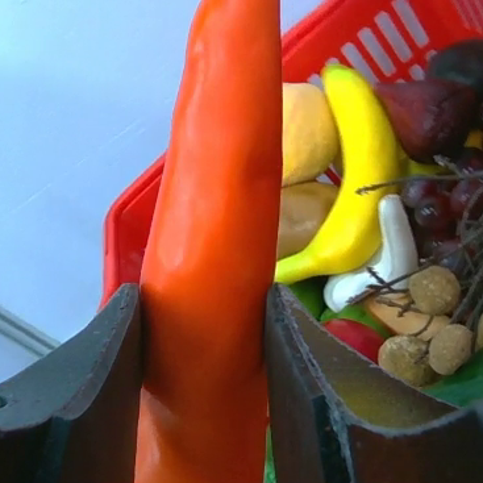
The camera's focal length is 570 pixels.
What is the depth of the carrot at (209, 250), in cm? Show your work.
Physical span ≈ 3.1 cm
Edge pixels: (146, 247), (274, 255)
Apparent span = sqrt((274 - 146)^2 + (255 - 247)^2) = 128 px
Distance from the camera = focal length * physical span / apparent span = 570 * 3.1 / 128 = 13.8 cm
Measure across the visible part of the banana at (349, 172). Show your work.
Physical span ≈ 12.4 cm
Edge pixels: (325, 274), (370, 85)
Apparent span = sqrt((370 - 325)^2 + (274 - 85)^2) = 194 px
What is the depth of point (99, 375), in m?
0.088
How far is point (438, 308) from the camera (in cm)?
26.2
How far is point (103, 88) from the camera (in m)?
0.572
